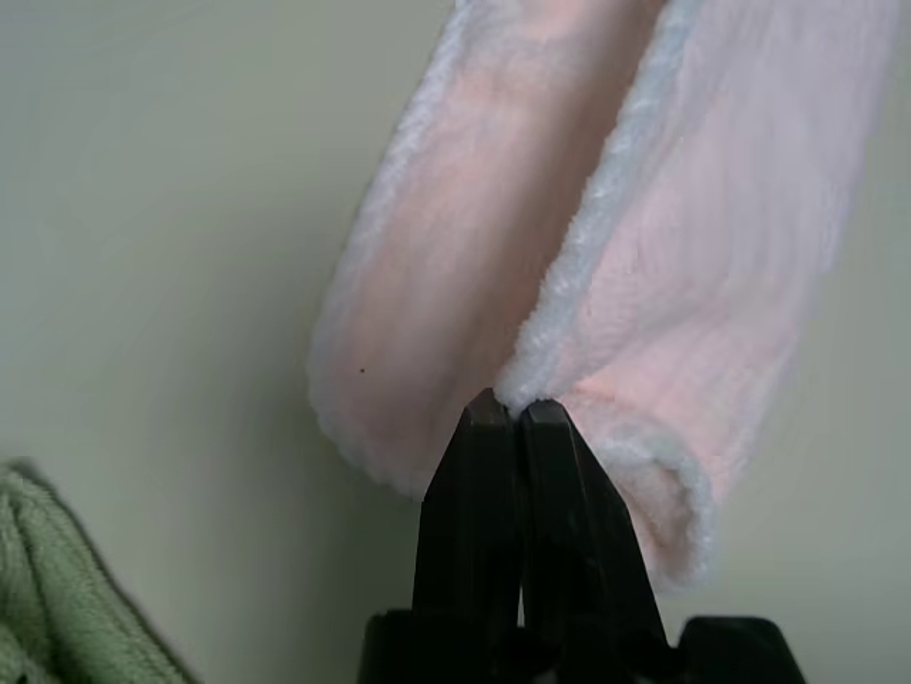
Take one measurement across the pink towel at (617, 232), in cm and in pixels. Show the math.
Real span ≈ 13.7 cm
Endpoints: (392, 144), (806, 307)
Span in pixels = √((806 − 392)² + (307 − 144)²) = 445 px
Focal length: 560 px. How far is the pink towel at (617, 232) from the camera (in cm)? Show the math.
Distance = focal length × real span / span in pixels = 560 × 13.7 / 445 = 17.2 cm
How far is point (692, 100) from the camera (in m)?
0.16
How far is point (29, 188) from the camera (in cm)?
19.2
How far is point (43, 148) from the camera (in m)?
0.19
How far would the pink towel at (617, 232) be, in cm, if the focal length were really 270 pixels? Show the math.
Distance = focal length × real span / span in pixels = 270 × 13.7 / 445 = 8.3 cm
